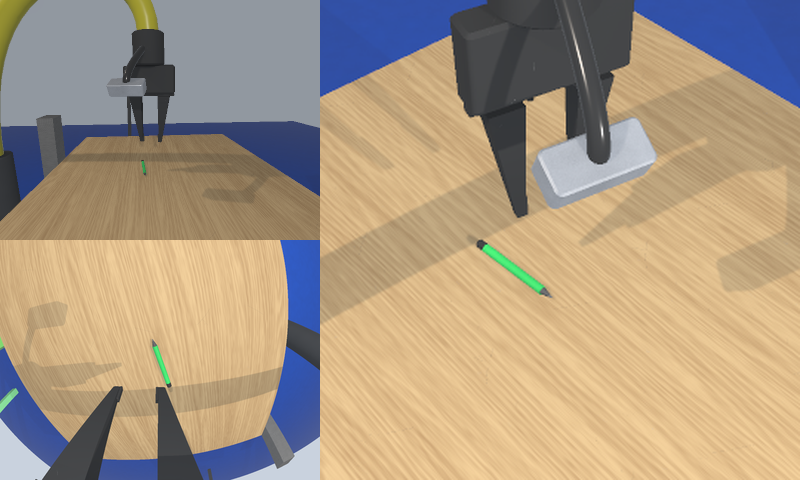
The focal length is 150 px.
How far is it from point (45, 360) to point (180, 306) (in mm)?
269

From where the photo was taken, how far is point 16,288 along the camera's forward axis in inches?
6.59

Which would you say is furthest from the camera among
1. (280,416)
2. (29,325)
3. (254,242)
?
(280,416)

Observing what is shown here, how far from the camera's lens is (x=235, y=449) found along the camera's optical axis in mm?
1975

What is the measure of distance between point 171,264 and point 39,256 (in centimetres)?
22.2

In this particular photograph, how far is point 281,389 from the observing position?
4.566ft

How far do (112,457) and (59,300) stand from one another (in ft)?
1.500

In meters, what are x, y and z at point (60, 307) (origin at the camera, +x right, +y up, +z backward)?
(-0.158, 0.083, -0.193)

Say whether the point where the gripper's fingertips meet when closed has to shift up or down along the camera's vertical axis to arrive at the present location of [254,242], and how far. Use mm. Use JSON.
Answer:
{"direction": "up", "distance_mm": 204}

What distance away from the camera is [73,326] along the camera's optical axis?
208mm

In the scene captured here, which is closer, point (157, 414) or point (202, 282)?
point (202, 282)

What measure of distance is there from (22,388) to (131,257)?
238.4 centimetres

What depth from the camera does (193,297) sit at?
0.189 meters

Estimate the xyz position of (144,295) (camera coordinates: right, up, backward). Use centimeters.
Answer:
(-2.1, 8.7, -18.9)

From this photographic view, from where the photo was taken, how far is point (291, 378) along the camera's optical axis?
4.349ft

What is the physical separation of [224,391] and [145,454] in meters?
0.292

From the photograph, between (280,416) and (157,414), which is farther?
(280,416)

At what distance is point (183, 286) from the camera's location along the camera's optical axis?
0.183 meters

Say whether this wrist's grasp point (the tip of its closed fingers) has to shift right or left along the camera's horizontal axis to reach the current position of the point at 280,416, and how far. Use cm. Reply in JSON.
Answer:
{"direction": "right", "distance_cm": 186.0}

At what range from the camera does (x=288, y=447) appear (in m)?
0.966

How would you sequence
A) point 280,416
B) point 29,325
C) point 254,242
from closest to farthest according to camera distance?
point 254,242
point 29,325
point 280,416

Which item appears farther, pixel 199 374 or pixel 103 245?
pixel 199 374

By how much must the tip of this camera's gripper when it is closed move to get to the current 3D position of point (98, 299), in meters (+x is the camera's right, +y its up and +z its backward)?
(-0.067, 0.117, -0.035)

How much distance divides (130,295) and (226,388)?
8.94 inches

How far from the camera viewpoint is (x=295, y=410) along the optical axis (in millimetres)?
1617

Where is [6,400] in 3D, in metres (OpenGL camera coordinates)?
(-2.133, -0.573, -1.252)

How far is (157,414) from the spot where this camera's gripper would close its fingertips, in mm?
157
